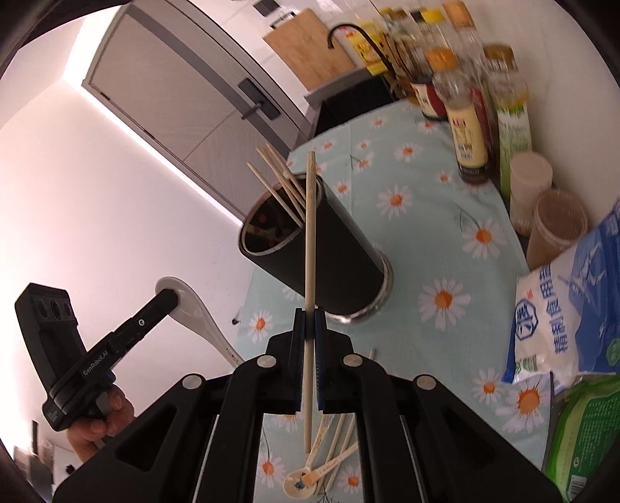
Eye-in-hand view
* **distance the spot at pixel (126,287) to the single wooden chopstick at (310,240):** 143.2 centimeters.
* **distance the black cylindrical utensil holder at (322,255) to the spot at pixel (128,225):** 145.1 centimeters.
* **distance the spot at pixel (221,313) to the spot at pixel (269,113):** 134.8 centimeters.
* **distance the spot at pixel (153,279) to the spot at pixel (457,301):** 150.6 centimeters.
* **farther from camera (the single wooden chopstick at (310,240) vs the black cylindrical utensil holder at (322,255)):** The black cylindrical utensil holder.
